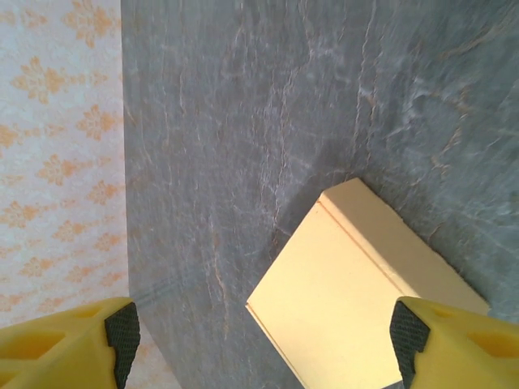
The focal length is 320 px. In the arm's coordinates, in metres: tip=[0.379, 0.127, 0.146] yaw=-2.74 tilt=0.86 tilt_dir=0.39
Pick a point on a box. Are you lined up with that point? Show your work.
Box: pixel (323, 301)
Going straight down, the gripper lands at: (444, 189)
Gap right in the image ≈ -0.039 m
Gap up in the image ≈ -0.081 m
Image right, in the arm's axes = (cos(yaw), sin(yaw)) = (cos(-2.74), sin(-2.74)) = (-0.920, -0.391)
Image up, in the arm's axes = (-sin(yaw), cos(yaw)) = (0.391, -0.920)
Move = gap right * image right + gap up * image up = -0.039 * (-0.920, -0.391) + (-0.081) * (0.391, -0.920) = (0.004, 0.090) m
Goal = tip + move = (0.379, 0.127) + (0.004, 0.090) = (0.383, 0.217) m
Distance to move = sqrt(0.004^2 + 0.090^2) = 0.090 m
Lined up (within 0.02 m)? 0.090 >= 0.02, so no
